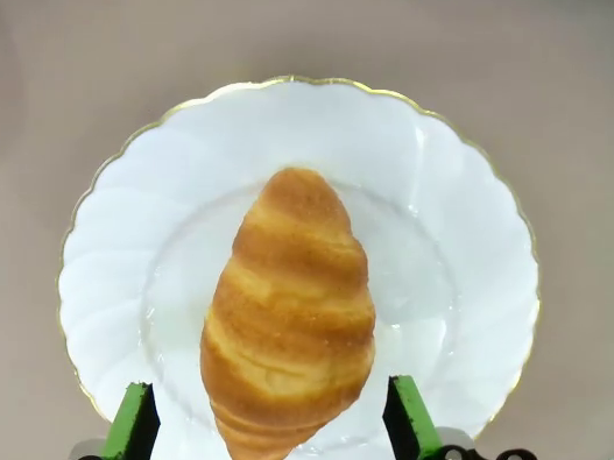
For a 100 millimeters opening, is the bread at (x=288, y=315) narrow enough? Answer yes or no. yes
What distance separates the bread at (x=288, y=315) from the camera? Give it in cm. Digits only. 13.8
